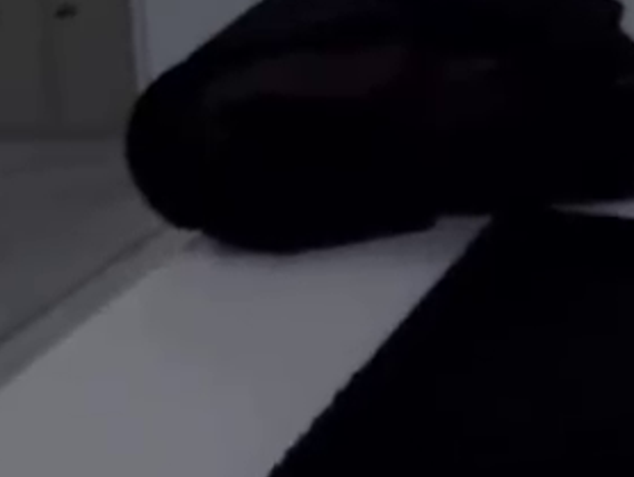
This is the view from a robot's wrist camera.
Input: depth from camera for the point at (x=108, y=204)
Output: 3743 millimetres.
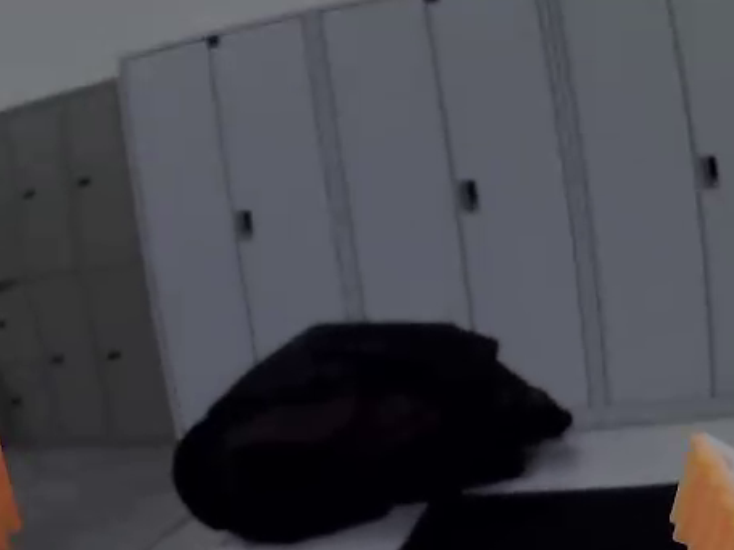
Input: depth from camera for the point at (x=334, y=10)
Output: 3602 millimetres.
